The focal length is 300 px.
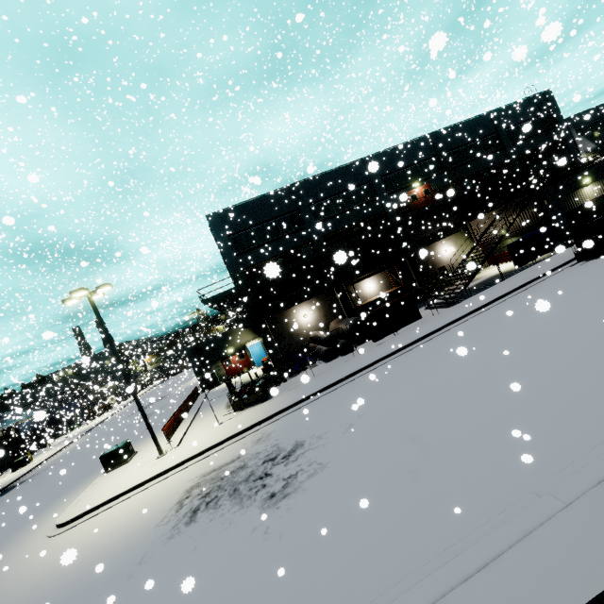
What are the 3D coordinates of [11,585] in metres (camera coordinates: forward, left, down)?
(10.74, 10.32, 10.09)

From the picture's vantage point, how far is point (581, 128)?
55688 millimetres

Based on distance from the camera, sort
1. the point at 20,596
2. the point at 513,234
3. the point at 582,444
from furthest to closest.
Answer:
the point at 513,234 → the point at 20,596 → the point at 582,444

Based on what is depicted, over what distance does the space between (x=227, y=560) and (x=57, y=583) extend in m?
6.95

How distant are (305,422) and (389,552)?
785 cm

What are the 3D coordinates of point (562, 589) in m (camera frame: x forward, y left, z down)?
(3.90, -3.37, 3.71)

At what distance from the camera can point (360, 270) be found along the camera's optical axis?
27.6 metres

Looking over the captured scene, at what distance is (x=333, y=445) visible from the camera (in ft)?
34.1

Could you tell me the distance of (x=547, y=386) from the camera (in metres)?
8.48

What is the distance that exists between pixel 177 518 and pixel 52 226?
386 inches

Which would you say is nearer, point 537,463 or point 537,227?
point 537,463

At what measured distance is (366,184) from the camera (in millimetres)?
29719

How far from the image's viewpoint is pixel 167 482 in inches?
535

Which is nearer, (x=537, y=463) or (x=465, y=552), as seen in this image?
(x=465, y=552)

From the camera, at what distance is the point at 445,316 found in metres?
19.2

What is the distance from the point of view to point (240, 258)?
27.1m

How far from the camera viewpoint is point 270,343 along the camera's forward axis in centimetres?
2684

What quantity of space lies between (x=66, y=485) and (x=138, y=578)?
17.8 m

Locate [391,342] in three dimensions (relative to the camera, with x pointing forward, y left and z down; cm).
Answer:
(1900, -561, 252)

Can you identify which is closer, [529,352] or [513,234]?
[529,352]

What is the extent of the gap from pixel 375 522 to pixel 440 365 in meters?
8.04

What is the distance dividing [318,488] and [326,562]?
2402 millimetres

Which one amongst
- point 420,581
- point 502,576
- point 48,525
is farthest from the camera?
point 48,525
